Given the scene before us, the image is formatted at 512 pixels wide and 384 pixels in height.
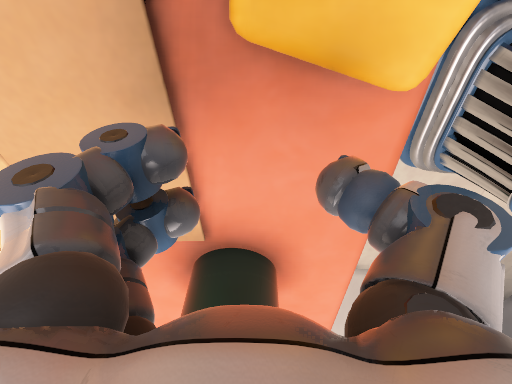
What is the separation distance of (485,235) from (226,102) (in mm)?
142

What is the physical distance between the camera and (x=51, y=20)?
12.6 cm

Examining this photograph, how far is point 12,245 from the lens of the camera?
5.4 cm

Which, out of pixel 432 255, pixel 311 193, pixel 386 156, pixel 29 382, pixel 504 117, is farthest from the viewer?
pixel 504 117

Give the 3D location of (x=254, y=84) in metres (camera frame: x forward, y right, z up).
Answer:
(0.155, -0.001, 0.065)

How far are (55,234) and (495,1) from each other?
38.02 inches

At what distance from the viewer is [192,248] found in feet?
0.860

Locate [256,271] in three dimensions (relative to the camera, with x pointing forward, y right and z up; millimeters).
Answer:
(246, 0, -76)

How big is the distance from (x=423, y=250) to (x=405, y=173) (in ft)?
4.055

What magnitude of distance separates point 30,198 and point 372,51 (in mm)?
132

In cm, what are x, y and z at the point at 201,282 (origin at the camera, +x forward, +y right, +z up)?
(23.8, -5.1, -8.4)

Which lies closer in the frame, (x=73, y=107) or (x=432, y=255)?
(x=432, y=255)

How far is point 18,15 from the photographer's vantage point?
0.410 feet

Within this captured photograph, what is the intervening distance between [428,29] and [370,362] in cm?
12.7

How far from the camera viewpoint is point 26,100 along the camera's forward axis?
154 millimetres

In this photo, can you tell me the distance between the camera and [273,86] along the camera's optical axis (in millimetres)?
156

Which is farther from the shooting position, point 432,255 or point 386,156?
point 386,156

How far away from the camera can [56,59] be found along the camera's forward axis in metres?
0.138

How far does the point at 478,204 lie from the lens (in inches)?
2.86

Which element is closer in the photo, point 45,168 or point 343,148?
point 45,168

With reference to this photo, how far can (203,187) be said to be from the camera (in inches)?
8.23

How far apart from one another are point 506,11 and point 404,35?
2.623 ft

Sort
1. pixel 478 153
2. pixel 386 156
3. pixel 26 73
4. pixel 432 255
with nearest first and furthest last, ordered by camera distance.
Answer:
pixel 432 255 < pixel 26 73 < pixel 386 156 < pixel 478 153
